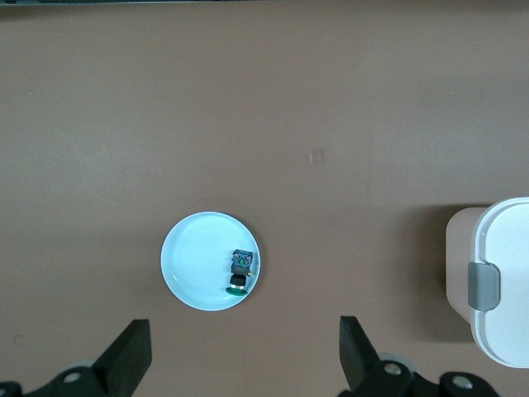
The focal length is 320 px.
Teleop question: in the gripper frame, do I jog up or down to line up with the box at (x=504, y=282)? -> It's down.
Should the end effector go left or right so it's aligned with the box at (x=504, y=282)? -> Right!
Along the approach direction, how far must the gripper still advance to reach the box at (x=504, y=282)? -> The box at (x=504, y=282) is 25.5 cm ahead.
